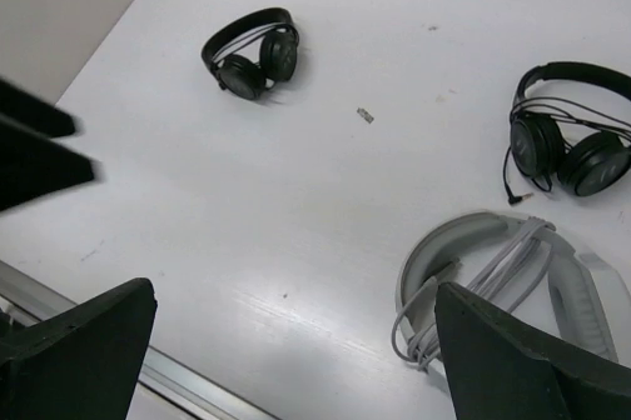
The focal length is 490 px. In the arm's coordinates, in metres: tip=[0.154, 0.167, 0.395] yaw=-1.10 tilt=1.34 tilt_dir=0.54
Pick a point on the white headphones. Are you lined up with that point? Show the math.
White headphones: at (591, 300)
Spot straight below the gripper: (424, 417)
Gap right in the image ≈ 0.150 m
Gap up in the image ≈ 0.076 m
Image right, in the arm's axes = (cos(yaw), sin(yaw)) = (cos(-1.10), sin(-1.10)) = (0.454, -0.891)
Image up, in the arm's axes = (-sin(yaw), cos(yaw)) = (0.891, 0.454)
Move = gap right × image right + gap up × image up = 0.150 × (0.454, -0.891) + 0.076 × (0.891, 0.454) = (0.136, -0.099) m
Goal = tip + move = (0.154, 0.167) + (0.136, -0.099) = (0.290, 0.068) m
Length of the move = √(0.136² + (-0.099)²) = 0.168 m
Lined up (within 0.02 m)? 0.168 ≥ 0.02, so no
